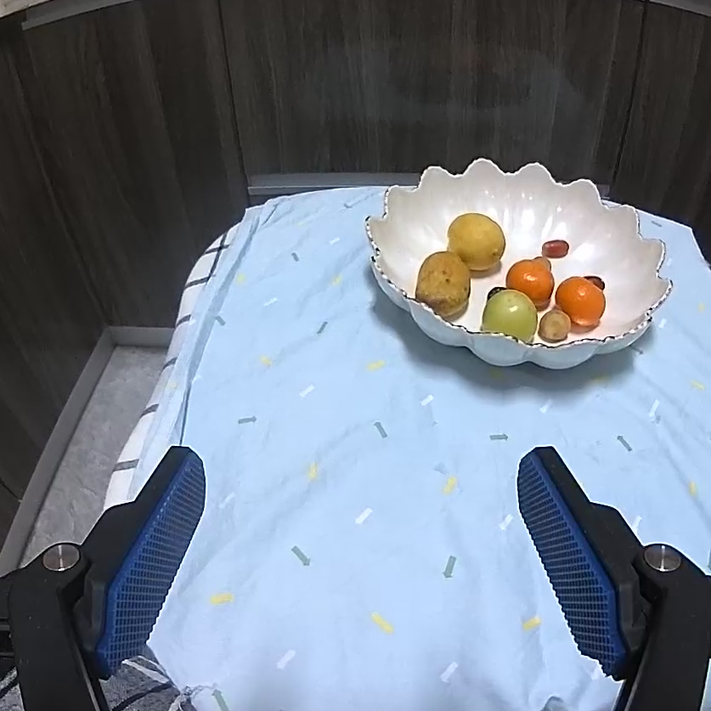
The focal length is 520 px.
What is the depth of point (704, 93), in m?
0.604
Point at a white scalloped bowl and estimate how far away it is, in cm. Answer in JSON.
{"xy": [610, 242], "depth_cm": 48.9}
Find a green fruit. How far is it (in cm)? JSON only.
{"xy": [510, 314], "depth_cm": 40.8}
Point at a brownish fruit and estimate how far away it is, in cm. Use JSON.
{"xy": [442, 284], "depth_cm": 43.9}
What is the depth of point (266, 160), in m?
0.766
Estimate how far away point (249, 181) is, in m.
0.793
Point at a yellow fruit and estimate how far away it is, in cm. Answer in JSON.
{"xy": [476, 242], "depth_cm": 47.1}
